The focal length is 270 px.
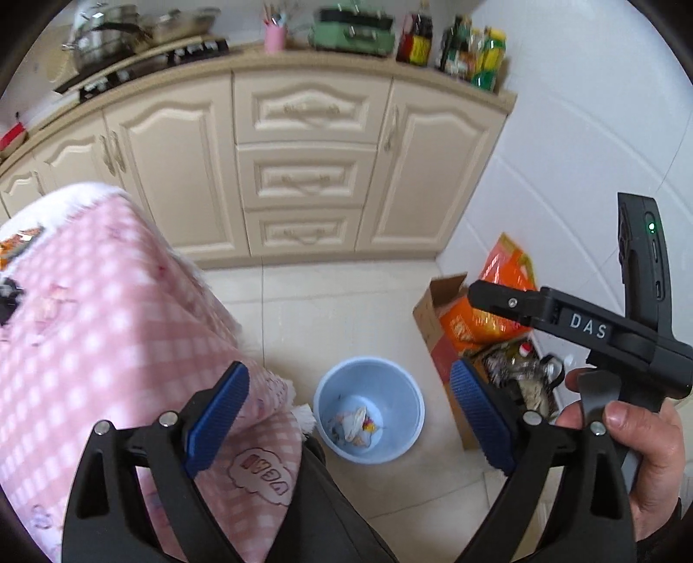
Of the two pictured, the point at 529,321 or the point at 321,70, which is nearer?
the point at 529,321

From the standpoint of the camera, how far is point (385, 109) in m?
0.601

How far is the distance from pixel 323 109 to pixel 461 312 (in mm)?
726

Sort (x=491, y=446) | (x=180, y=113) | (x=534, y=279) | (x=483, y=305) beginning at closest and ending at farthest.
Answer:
(x=491, y=446)
(x=483, y=305)
(x=180, y=113)
(x=534, y=279)

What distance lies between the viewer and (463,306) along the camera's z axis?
2.630 ft

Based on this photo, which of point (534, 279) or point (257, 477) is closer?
point (257, 477)

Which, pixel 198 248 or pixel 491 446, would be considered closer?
pixel 491 446

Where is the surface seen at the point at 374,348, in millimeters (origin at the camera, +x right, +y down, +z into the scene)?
(88, 205, 917)

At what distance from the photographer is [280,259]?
1.022m

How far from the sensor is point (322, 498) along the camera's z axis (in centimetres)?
23.1

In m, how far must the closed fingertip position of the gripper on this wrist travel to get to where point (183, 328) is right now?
0.112

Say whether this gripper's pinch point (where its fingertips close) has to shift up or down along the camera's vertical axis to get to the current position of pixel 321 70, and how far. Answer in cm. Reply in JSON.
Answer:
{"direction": "up", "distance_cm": 57.0}

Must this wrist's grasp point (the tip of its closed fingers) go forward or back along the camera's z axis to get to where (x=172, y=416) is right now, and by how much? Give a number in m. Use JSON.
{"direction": "back", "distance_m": 0.064}

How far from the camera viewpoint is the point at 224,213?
77.9 centimetres

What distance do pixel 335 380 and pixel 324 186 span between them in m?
0.565

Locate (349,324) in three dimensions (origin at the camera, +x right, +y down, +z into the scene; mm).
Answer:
(3, 126, 959)

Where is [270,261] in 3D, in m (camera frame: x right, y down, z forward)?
(-0.310, -0.112, 1.022)

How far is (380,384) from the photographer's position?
688 millimetres

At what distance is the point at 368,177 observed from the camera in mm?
783

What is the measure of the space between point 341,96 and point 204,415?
0.724m

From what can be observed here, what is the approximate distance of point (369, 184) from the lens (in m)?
0.808

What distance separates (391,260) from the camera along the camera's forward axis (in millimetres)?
1169

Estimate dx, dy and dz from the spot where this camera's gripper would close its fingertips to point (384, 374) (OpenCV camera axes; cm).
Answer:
(9.0, 18.0, 51.4)

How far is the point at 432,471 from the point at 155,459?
88.0cm

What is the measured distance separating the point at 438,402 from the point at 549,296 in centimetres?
84.5

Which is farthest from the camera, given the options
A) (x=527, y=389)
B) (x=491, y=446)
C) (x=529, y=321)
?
(x=527, y=389)

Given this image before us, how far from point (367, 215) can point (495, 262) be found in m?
0.462
